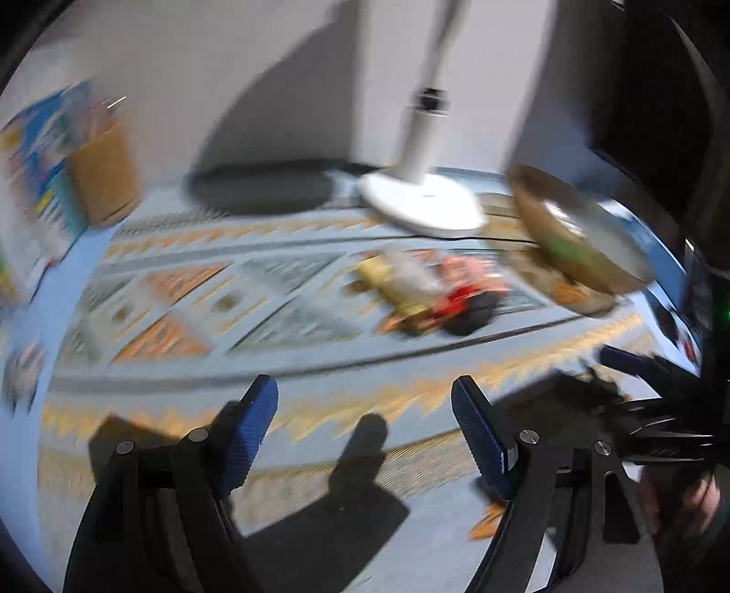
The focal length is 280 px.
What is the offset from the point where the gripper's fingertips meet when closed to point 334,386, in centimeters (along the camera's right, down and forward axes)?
(-1.6, 1.4, 3.3)

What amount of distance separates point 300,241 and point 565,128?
54.1 cm

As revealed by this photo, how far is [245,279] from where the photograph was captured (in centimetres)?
21.0

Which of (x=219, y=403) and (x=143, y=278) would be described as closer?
(x=219, y=403)

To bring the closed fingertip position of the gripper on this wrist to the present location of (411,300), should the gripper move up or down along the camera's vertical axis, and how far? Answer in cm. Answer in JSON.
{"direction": "up", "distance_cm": 3.8}

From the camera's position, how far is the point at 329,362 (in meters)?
0.174

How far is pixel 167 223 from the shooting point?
25.0cm

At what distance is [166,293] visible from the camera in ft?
0.619

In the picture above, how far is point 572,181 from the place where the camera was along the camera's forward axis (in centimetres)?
45.5

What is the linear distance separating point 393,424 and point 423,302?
8.8 cm

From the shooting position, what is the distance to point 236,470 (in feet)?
0.226

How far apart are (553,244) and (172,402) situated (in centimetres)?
36.3

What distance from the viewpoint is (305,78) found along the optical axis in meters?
0.259

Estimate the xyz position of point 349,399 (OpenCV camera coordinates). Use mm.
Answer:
(-7, 56, 159)

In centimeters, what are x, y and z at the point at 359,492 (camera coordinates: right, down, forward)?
(-0.1, 9.8, 12.3)

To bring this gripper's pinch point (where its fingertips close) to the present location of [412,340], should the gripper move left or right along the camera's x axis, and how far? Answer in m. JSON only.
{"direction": "right", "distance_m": 0.036}

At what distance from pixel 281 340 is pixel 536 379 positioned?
193mm

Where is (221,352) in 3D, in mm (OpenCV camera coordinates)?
(-91, 31, 165)

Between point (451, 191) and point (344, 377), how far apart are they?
0.291 m

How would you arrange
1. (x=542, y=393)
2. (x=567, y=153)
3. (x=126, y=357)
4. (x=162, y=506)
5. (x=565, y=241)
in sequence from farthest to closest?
(x=567, y=153)
(x=565, y=241)
(x=542, y=393)
(x=126, y=357)
(x=162, y=506)

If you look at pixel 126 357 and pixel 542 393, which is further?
pixel 542 393

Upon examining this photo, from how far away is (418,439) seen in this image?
0.147 m

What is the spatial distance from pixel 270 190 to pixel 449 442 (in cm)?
31.9

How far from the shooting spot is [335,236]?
0.858 feet

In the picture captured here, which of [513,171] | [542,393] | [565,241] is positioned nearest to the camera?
[542,393]

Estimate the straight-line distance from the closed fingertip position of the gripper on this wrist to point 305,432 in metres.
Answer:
0.049

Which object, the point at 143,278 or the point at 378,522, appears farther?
the point at 143,278
